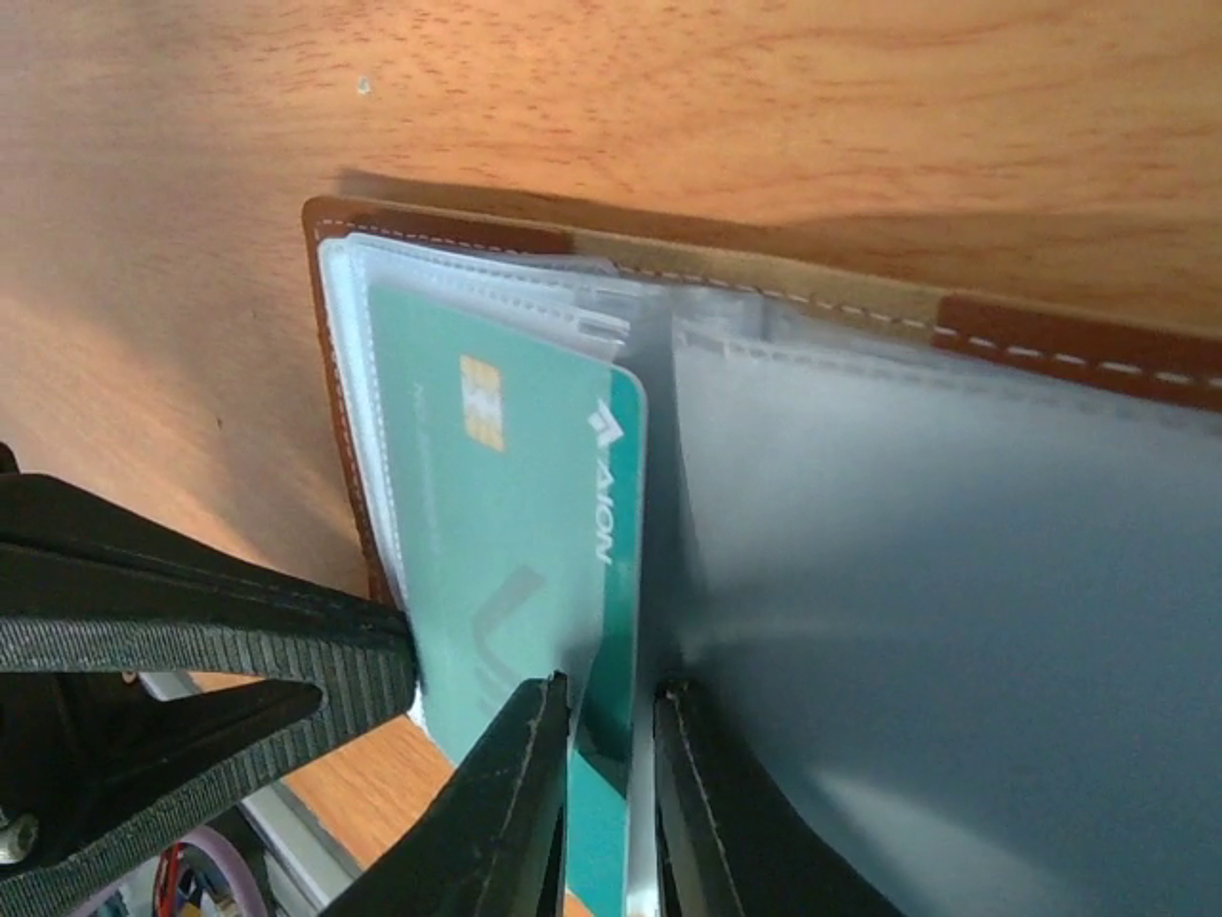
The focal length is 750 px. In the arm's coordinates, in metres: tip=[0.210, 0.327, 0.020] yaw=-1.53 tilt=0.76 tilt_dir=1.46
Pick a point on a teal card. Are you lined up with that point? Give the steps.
Teal card: at (516, 434)
Spot straight below the gripper: (610, 719)
Offset right in the image ≈ -0.015 m
Offset up in the image ≈ 0.036 m
Image right, in the arm's axes = (cos(yaw), sin(yaw)) = (cos(-1.53), sin(-1.53)) = (0.041, -0.999)
Image up, in the arm's axes = (-sin(yaw), cos(yaw)) = (0.999, 0.041)
Move = offset right * image right + offset up * image up = -0.015 * (0.041, -0.999) + 0.036 * (0.999, 0.041) = (0.035, 0.016) m
Goal = tip + move = (0.210, 0.327) + (0.035, 0.016) = (0.245, 0.343) m
Length of the move = sqrt(0.035^2 + 0.016^2) = 0.038 m
Lined up (within 0.02 m)? 0.038 >= 0.02, so no
